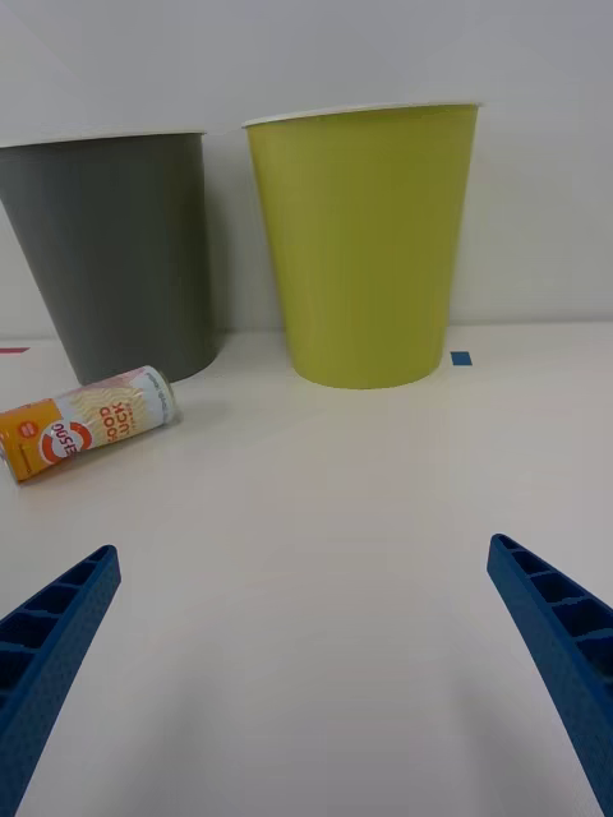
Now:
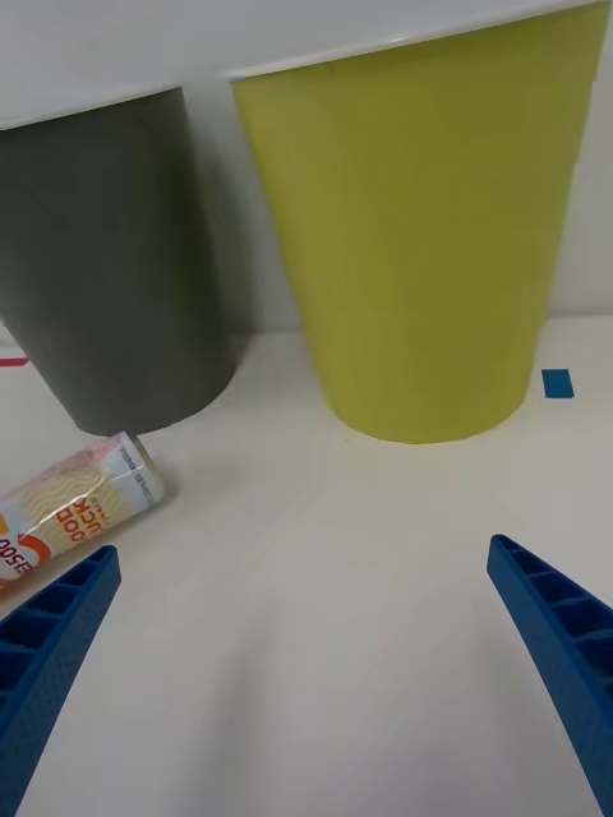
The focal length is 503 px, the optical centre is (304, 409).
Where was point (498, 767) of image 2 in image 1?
[425, 524]
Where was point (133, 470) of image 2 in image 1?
[157, 388]
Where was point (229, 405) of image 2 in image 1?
[215, 372]
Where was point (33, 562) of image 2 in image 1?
[78, 446]
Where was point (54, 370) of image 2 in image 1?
[80, 330]
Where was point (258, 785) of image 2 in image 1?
[270, 546]
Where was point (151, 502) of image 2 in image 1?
[165, 419]
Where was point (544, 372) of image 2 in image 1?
[452, 352]
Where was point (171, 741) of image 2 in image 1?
[203, 534]
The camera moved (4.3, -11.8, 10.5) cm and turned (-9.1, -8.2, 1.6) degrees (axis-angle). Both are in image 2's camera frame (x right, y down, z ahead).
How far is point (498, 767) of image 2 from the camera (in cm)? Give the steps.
Match in image 1: (425, 524)
Lens distortion: small
Without the rotation = (425, 524) rotated by (9.1, 8.2, -1.6) degrees = (503, 441)
Parallax in y = 441 - 767 = -326 px
Pixels from centre = 441 - 409 = 32 px
Depth = (focal length · move down - pixels from centre · move ahead) / parallax = (503 · (-11.8) - 32 · 10.5) / (-326) = (-5935.4 - 336) / (-326) = -6271.4 / (-326) = 19.2 cm
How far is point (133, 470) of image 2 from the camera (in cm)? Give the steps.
Match in image 1: (157, 388)
Lens distortion: small
Without the rotation = (157, 388) rotated by (9.1, 8.2, -1.6) degrees = (229, 312)
Parallax in y = 312 - 470 = -158 px
Pixels from centre = 312 - 409 = -97 px
Depth = (focal length · move down - pixels from centre · move ahead) / parallax = (503 · (-11.8) - (-97) · 10.5) / (-158) = (-5935.4 - (-1018.5)) / (-158) = -4916.9 / (-158) = 31.1 cm
